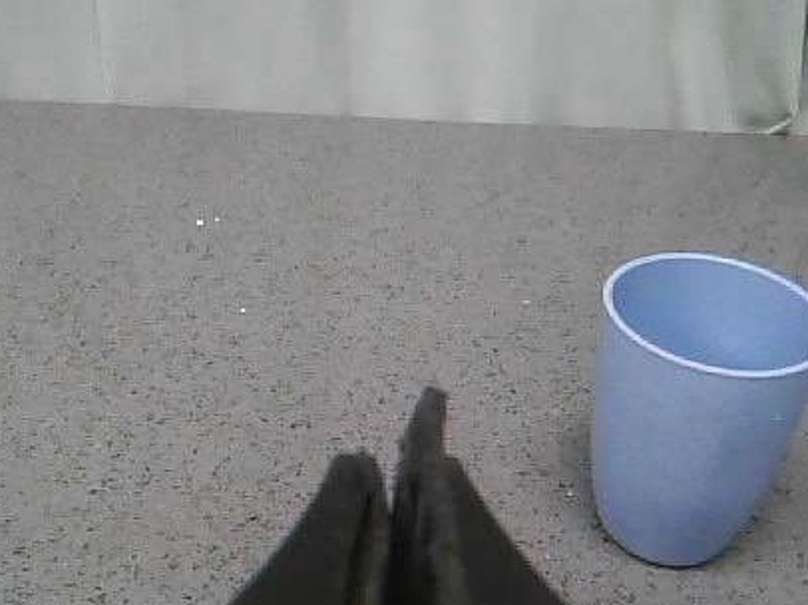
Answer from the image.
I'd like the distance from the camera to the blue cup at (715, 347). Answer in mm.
392 millimeters or so.
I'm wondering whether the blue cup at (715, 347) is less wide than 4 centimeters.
no
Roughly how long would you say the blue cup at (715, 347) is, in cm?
I'd guess 11.8 centimeters.
